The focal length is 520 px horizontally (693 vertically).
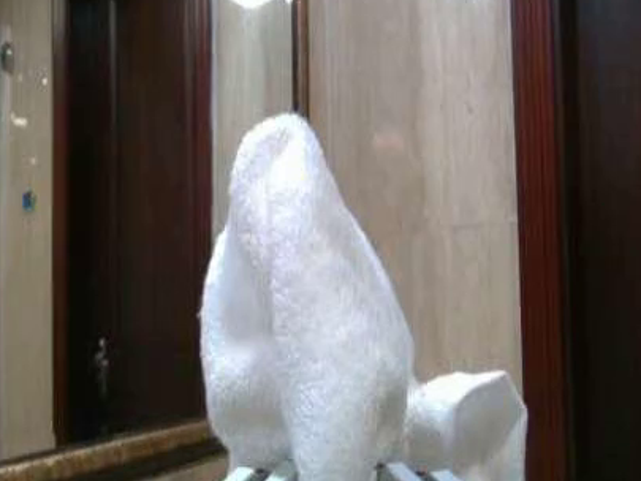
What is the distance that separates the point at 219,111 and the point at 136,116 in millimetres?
489

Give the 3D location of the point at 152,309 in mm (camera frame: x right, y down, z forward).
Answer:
(-496, 154, 1510)

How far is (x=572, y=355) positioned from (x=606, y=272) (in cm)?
13.2

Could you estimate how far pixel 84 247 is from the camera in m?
1.674

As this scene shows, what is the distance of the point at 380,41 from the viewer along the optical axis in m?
1.031

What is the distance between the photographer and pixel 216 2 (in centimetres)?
130.0

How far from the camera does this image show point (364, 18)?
1.056m

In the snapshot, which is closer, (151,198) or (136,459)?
(136,459)

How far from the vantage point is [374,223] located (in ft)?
3.259

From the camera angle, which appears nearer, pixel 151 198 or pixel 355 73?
pixel 355 73

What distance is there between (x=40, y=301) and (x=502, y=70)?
149.9 cm

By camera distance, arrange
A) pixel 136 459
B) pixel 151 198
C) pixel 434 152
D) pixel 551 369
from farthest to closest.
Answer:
pixel 151 198, pixel 434 152, pixel 551 369, pixel 136 459

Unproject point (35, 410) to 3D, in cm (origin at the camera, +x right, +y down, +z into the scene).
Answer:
(-93.2, 41.8, 163.5)

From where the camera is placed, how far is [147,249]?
1.543 m

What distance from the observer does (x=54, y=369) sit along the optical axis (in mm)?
1580

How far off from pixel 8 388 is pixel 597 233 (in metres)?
1.799

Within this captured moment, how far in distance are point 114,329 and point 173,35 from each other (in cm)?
70.1

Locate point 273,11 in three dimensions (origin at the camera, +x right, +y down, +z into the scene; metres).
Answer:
(-0.108, -0.387, 1.198)

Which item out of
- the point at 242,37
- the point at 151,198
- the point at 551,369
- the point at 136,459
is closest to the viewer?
the point at 136,459

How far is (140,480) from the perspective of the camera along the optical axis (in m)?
0.638

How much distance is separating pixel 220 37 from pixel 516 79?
0.727m

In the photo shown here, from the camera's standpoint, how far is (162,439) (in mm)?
659

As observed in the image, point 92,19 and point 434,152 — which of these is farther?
point 92,19
